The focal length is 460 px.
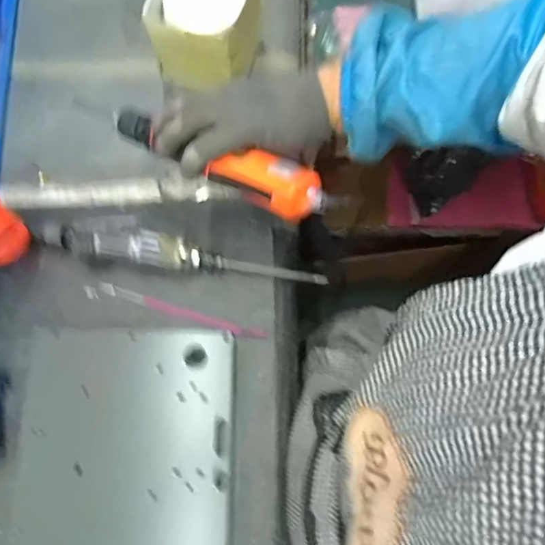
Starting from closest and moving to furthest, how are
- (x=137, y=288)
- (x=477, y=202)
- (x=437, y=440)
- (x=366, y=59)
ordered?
(x=437, y=440) → (x=366, y=59) → (x=137, y=288) → (x=477, y=202)

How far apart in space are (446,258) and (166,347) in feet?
2.670

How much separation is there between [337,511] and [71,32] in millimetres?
742

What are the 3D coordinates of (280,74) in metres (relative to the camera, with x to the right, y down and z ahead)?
(0.005, -0.252, 0.661)

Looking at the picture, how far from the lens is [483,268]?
116.0cm

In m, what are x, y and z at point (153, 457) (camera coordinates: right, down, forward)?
(-0.131, 0.202, 0.471)

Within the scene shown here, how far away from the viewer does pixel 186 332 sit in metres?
0.521

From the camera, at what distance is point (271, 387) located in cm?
51.2

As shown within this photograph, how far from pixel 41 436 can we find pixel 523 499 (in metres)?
0.473

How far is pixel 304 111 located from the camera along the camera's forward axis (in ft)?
1.472

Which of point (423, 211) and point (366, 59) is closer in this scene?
point (366, 59)

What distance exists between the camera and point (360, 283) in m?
1.165

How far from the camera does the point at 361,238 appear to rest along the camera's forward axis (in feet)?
3.504

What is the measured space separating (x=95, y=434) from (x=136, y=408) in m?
0.052

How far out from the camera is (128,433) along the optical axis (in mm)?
476

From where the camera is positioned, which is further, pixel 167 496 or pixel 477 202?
pixel 477 202

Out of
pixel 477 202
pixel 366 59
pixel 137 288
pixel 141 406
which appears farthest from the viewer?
pixel 477 202

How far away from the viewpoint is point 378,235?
1065 mm

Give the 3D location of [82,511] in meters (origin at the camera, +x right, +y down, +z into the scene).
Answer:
(-0.206, 0.259, 0.452)

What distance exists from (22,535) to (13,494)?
0.045 m

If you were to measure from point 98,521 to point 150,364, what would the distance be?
0.179 meters

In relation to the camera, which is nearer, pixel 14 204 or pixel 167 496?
pixel 167 496

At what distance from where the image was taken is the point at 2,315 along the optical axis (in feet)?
1.715
